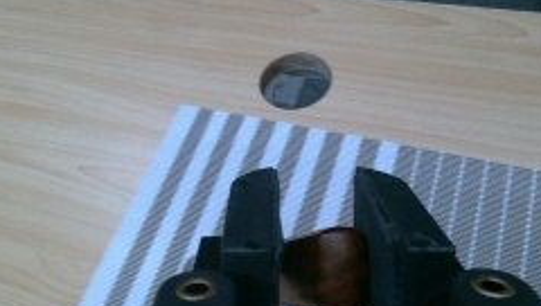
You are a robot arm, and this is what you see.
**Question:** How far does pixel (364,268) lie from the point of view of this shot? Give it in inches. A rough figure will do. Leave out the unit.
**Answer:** 3

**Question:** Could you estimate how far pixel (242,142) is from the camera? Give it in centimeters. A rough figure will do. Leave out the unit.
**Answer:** 32

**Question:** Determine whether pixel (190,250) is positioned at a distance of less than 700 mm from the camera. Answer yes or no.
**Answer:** Yes.

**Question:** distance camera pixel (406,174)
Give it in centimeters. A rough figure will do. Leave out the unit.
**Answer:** 28

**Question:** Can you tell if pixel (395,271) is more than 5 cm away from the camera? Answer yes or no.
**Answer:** Yes.

